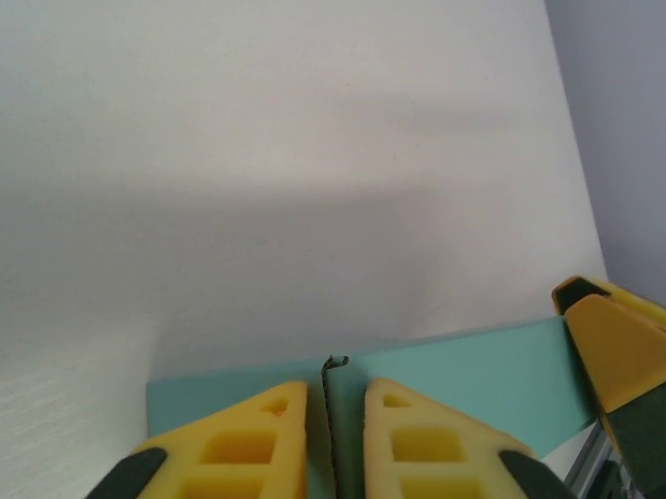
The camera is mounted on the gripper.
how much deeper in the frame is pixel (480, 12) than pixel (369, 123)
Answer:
14.0 cm
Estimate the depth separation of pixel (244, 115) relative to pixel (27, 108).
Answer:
6.1 cm
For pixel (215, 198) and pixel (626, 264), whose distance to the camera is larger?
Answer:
pixel (626, 264)
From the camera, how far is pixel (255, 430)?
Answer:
7.1 cm
